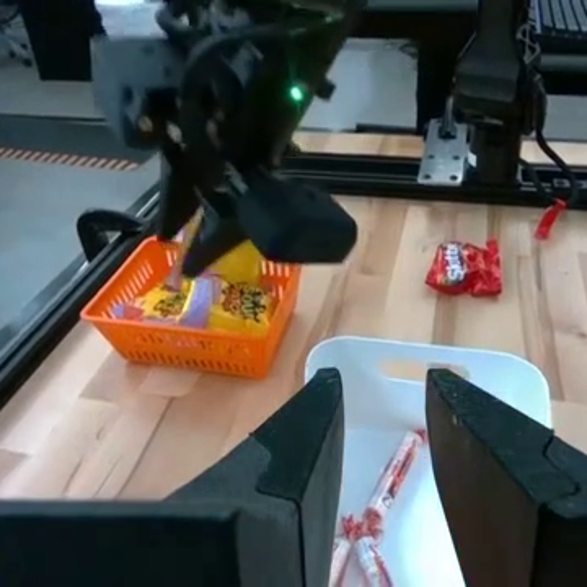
Coming at the shiny red packet at (465, 271) from the side nearest the gripper: is that from the left or right in the image?
Answer:
left
If this photo were rotated a quarter turn anticlockwise, which part would the white bin at (382, 398) end up in, top or bottom?
Answer:
top
On which side should I place a label so it stays clear of the shiny red packet at (465, 271), right or left?
Answer:
left
